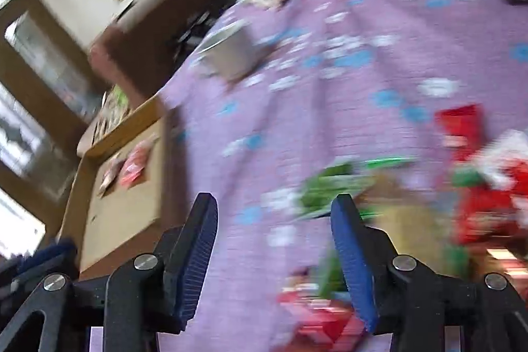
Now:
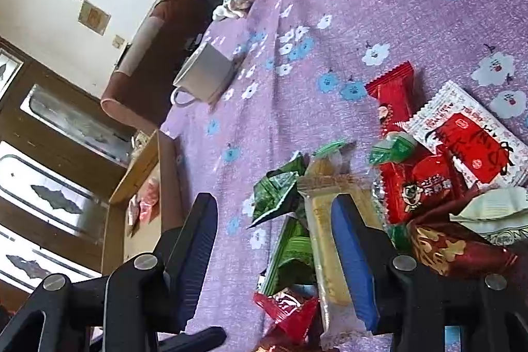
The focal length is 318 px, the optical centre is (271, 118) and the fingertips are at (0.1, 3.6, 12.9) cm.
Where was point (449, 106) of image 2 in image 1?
[514, 151]
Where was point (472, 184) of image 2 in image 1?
out of view
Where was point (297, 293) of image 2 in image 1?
[333, 301]
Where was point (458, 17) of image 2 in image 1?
[523, 78]
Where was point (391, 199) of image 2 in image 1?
[463, 221]
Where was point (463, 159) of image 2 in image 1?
[521, 198]
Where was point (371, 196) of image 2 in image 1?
[436, 217]
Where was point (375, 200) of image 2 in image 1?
[439, 220]
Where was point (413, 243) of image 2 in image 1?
[475, 266]
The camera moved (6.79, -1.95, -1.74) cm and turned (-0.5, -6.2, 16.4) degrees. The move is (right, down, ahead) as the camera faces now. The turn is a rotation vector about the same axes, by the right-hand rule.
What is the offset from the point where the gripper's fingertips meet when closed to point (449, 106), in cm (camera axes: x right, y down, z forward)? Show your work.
Same point in image 1: (514, 151)
Lens distortion: too large to triangulate
Depth by eye ≈ 15.1 cm
Right of the camera ≈ 9.5 cm
Down from the camera ≈ -0.6 cm
Offset = (right, down, depth) - fingertips = (9.5, -0.6, 15.1) - (0.1, 3.6, 12.9) = (9.4, -4.2, 2.2) cm
Would closing now pinch that exact spot? no
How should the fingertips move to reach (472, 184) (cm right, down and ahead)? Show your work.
Same point in image 1: out of view, so can't triangulate
Depth by eye ≈ 12.2 cm
Right of the camera ≈ 9.2 cm
Down from the camera ≈ 3.0 cm
Offset = (right, down, depth) - fingertips = (9.2, 3.0, 12.2) - (0.1, 3.6, 12.9) = (9.1, -0.6, -0.7) cm
Would closing now pinch that exact spot? no
